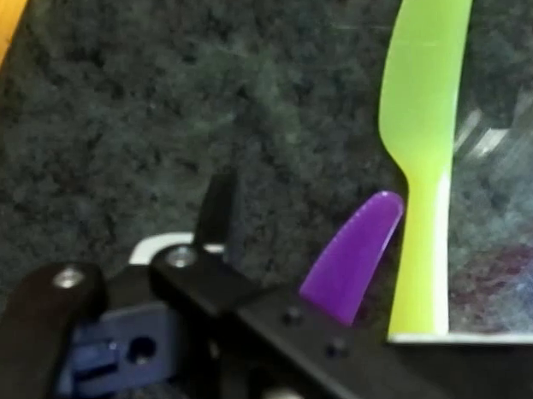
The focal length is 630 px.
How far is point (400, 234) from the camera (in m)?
0.206
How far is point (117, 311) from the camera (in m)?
0.110
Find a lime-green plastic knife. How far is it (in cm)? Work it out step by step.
Pixel: (417, 120)
Opposite edges: (379, 110), (455, 118)
Span in the image = sqrt((455 - 379)^2 + (118 - 110)^2) = 76 px
Real span ≈ 2.3 cm
Distance = focal length * real span / span in the image = 630 * 2.3 / 76 = 19.1 cm
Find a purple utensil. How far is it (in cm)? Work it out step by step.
Pixel: (340, 273)
Opposite edges: (332, 240), (378, 263)
Span in the image = sqrt((378 - 332)^2 + (263 - 240)^2) = 51 px
Real span ≈ 1.7 cm
Distance = focal length * real span / span in the image = 630 * 1.7 / 51 = 21.0 cm
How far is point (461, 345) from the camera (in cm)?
9.7
